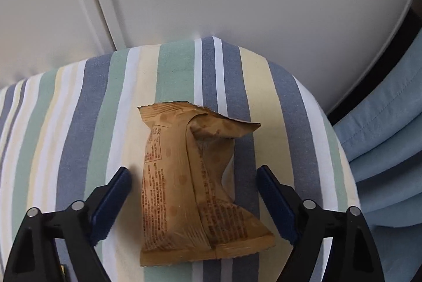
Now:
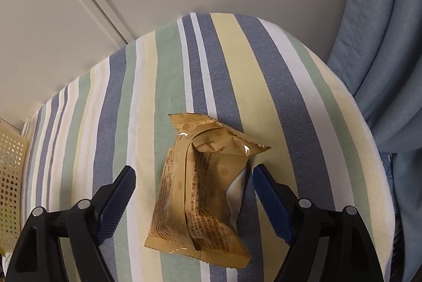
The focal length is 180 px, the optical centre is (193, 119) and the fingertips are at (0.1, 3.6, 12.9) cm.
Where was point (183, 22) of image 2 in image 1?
[202, 43]
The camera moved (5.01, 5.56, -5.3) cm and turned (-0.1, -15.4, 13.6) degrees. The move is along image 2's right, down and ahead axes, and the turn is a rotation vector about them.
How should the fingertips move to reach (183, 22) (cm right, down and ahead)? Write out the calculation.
Match in image 1: (202, 43)
Lens distortion: large, but it mostly cancels out here
Without the rotation = (202, 43) rotated by (0.1, 15.4, -13.6) degrees = (233, 34)
Disparity in x = 233 − 183 = 50 px
Pixels from centre = 233 − 193 = 40 px
Depth = (focal length × move right − pixels from centre × move ahead) / disparity = (180 × 5.01 − 40 × (-5.3)) / 50 = (901.8 − (-212)) / 50 = 1113.8 / 50 = 22.3 cm
Right of the camera ≈ -1.4 cm
Down from the camera ≈ -13.4 cm
From the fingertips = (right, down, depth) − fingertips = (-1.4, -13.4, 22.3) − (0.1, 3.6, 12.9) = (-1.5, -17.0, 9.4) cm
Is that point where the fingertips would close? no
